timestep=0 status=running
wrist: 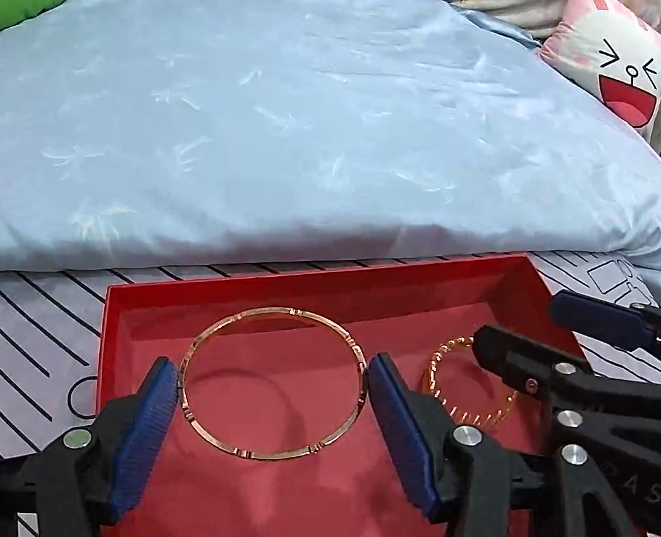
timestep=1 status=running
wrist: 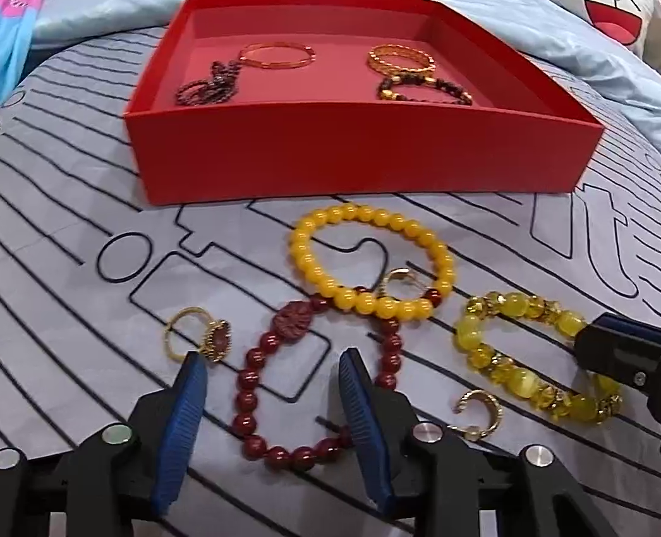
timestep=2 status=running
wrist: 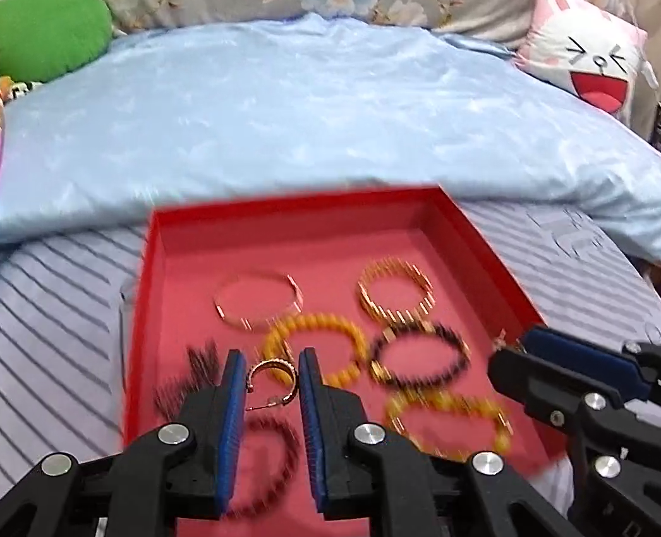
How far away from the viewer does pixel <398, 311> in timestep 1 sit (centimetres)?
14.0 centimeters
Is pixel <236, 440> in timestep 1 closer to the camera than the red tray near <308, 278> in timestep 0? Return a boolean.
true
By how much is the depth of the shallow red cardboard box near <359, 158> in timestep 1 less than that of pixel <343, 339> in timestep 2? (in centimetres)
9.8 centimeters
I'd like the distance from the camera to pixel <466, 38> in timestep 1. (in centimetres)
28.1 centimeters
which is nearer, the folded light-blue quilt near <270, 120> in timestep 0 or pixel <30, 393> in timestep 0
pixel <30, 393> in timestep 0
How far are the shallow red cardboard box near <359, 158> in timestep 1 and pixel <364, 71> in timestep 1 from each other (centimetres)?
15.6 centimeters
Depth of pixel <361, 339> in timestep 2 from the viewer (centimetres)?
25.4 centimeters
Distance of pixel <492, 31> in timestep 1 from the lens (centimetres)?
37.0 centimeters
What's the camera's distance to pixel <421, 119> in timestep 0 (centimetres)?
34.4 centimeters
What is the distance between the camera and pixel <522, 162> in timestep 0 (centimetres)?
34.4 centimeters
